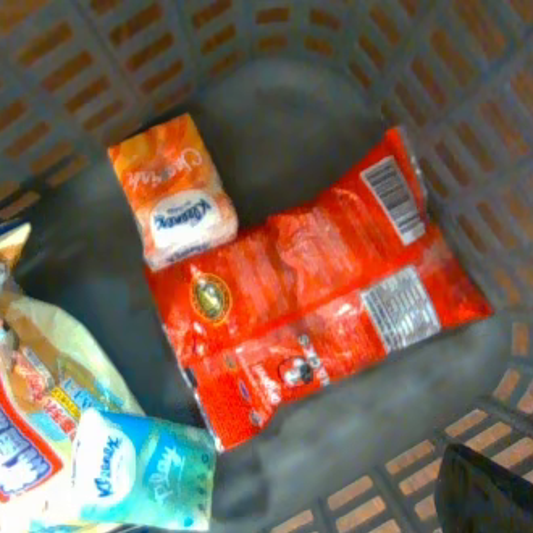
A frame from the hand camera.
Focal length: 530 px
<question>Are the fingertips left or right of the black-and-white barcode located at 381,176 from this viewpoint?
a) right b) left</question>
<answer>b</answer>
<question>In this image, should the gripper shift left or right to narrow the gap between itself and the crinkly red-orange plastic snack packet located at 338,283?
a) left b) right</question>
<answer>b</answer>
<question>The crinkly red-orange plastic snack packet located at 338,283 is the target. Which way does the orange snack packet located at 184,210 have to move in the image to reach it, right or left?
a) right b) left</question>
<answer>a</answer>
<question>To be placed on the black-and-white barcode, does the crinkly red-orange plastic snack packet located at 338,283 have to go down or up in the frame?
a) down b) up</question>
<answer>b</answer>
